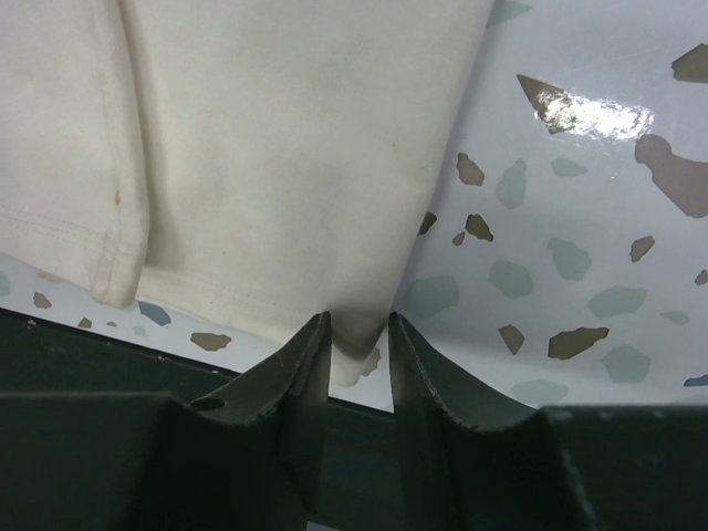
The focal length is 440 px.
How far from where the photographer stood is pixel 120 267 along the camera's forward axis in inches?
5.63

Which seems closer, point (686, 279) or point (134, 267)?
point (686, 279)

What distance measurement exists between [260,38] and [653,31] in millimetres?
87

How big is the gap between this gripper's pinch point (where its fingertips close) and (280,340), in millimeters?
33

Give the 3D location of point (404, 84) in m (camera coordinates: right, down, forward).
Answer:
(0.010, -0.044, 0.103)

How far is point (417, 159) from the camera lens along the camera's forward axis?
11.3 cm

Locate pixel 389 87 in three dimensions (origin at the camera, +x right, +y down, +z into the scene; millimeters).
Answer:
(6, -44, 104)

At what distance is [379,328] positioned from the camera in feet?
0.496

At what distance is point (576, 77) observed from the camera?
0.323ft

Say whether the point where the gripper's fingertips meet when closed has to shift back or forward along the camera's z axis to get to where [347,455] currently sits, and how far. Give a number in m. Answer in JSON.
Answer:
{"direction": "forward", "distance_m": 0.057}

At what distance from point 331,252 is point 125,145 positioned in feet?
0.220

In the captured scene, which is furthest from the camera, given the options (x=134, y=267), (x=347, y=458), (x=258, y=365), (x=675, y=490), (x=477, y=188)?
(x=347, y=458)

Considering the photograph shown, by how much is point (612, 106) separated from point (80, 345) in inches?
8.98

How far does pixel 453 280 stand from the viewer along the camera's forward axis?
0.139 metres

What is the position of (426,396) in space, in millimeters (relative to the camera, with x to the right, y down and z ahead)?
(12, 23, 79)

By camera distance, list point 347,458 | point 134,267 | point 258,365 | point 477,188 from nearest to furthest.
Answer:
point 258,365 < point 477,188 < point 134,267 < point 347,458

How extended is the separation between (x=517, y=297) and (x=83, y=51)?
0.463 ft

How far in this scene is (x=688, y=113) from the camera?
3.85 inches

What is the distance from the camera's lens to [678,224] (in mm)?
113

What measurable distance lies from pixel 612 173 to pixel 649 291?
0.041 m

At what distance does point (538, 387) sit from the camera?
6.27 inches

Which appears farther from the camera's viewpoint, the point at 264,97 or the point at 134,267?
the point at 134,267

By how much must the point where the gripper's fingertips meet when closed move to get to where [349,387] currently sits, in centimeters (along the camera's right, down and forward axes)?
(-0.4, 3.0, 3.2)

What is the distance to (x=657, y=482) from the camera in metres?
0.030

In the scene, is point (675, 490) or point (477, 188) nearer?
point (675, 490)

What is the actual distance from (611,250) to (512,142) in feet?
0.142

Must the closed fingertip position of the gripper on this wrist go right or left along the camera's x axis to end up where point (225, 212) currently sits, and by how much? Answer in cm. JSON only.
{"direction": "left", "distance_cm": 4.1}
